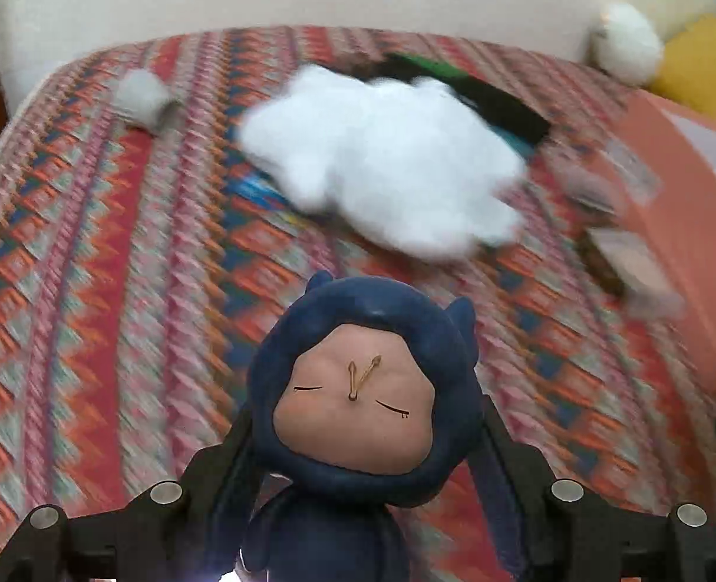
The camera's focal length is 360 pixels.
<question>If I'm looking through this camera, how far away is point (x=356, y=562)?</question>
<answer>Roughly 0.081 metres.</answer>
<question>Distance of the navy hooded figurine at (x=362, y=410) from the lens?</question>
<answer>Roughly 0.084 metres.</answer>
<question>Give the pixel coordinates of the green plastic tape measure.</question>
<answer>I can't spot any green plastic tape measure.</answer>
